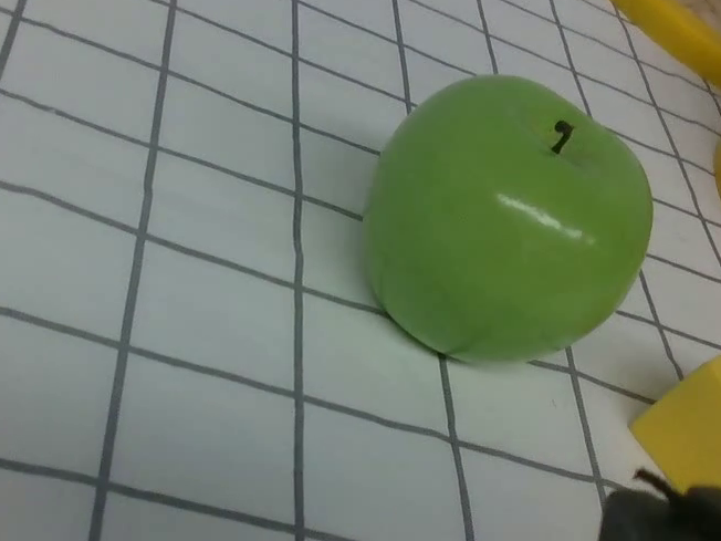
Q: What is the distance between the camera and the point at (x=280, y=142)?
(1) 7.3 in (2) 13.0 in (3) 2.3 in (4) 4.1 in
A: 2
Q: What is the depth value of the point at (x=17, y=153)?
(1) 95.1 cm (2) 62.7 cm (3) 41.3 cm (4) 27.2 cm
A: 4
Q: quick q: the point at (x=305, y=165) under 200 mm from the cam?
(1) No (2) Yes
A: 1
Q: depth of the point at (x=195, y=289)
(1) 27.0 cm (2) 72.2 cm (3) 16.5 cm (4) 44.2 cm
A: 1
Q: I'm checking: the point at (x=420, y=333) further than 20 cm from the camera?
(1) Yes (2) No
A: 1
